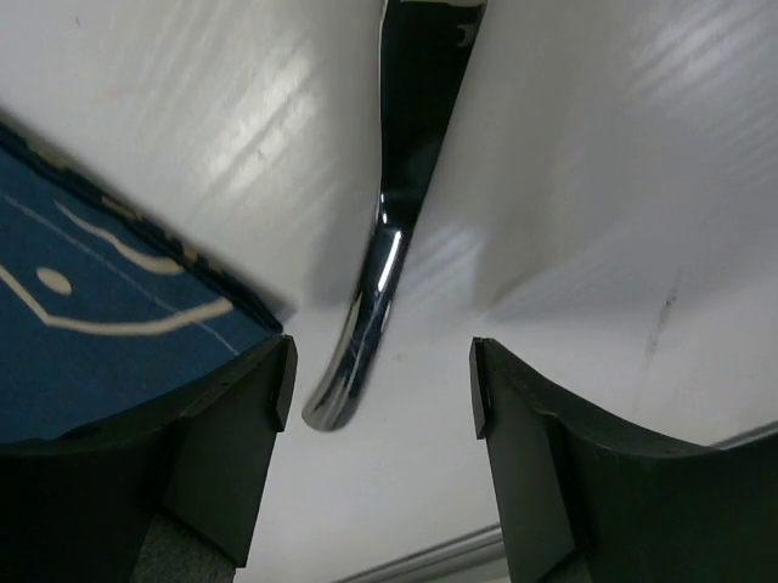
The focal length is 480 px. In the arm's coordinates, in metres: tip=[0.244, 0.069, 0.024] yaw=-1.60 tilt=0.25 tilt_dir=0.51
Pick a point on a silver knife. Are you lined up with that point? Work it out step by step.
Silver knife: at (428, 35)
Going straight down, the gripper lands at: (388, 319)
Offset right in the image ≈ 0.010 m
Offset up in the image ≈ 0.086 m
Image right, in the arm's axes = (cos(yaw), sin(yaw)) = (cos(-1.60), sin(-1.60)) = (-0.029, -1.000)
Image up, in the arm's axes = (-sin(yaw), cos(yaw)) = (1.000, -0.029)
Move = offset right × image right + offset up × image up = 0.010 × (-0.029, -1.000) + 0.086 × (1.000, -0.029) = (0.086, -0.012) m
New position = tip + move = (0.244, 0.069) + (0.086, -0.012) = (0.330, 0.057) m
Length of the move = √(0.086² + (-0.012)²) = 0.087 m
Lined up (within 0.02 m)? 0.087 ≥ 0.02, so no
